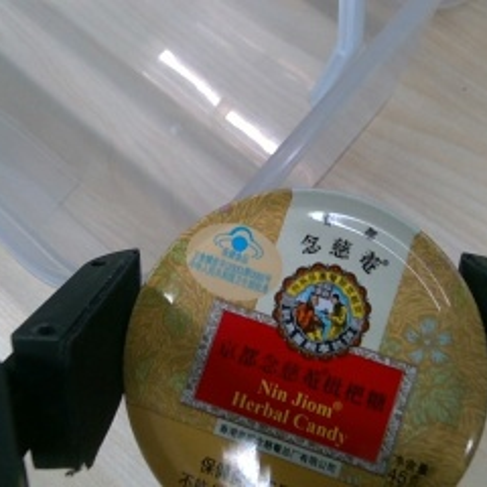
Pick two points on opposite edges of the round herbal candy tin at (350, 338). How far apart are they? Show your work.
True size ~ 5.8 cm
Opposite edges: (128, 338), (483, 338)
Size in the image = 483 - 128 = 355 px
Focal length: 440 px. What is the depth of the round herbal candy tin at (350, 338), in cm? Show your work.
Depth = focal length * true size / size in the image = 440 * 5.8 / 355 = 7.2 cm
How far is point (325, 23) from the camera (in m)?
0.237
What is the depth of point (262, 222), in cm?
7.4
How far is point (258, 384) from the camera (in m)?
0.072
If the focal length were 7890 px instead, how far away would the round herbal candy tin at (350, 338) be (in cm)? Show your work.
Depth = focal length * true size / size in the image = 7890 * 5.8 / 355 = 128.9 cm
